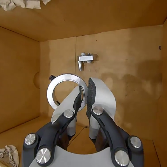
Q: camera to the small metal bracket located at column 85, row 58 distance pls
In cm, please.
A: 22.3 cm
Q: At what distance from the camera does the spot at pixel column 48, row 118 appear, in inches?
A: 11.7 in
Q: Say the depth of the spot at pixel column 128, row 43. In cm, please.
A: 20.8 cm
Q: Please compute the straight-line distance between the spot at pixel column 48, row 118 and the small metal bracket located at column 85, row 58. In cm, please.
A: 19.7 cm
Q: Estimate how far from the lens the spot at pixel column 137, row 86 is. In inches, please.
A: 8.2 in
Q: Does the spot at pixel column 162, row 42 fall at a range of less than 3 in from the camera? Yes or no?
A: no
